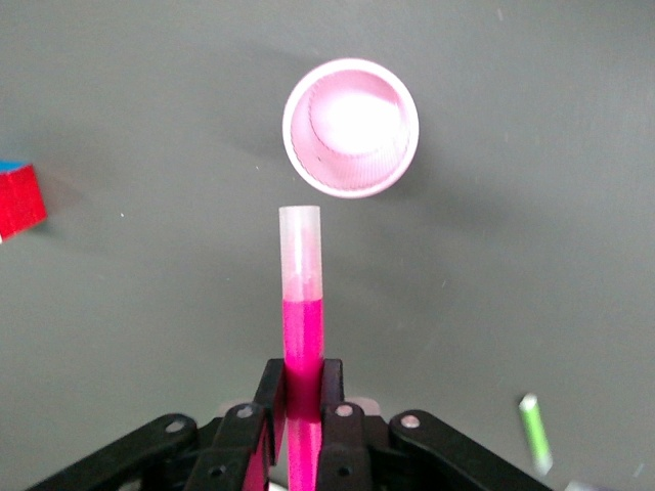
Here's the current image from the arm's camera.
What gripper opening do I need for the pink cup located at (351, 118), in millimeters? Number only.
89
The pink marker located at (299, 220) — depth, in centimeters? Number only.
14
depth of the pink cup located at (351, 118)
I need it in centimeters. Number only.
35
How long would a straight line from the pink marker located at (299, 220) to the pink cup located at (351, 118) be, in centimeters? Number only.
23
